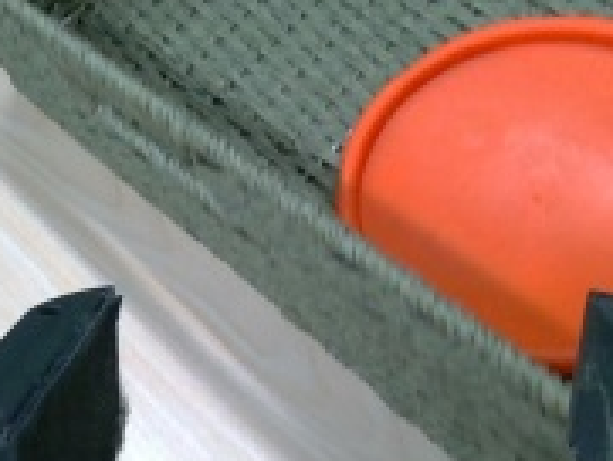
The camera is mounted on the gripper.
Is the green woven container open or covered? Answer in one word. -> Open
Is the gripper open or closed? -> It is open.
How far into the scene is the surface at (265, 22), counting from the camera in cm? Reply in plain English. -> The z-distance from the camera to the surface at (265, 22) is 38.2 centimeters.
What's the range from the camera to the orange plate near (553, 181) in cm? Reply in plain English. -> Seen from the camera, the orange plate near (553, 181) lies at a depth of 27.6 centimeters.
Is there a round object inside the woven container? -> Yes, there is a round object inside it.
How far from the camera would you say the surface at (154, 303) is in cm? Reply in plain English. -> The distance between the lens and the surface at (154, 303) is 31.8 centimeters.
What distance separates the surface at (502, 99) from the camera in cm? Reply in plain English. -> Judging by eye, the surface at (502, 99) is 29.8 centimeters from the camera.
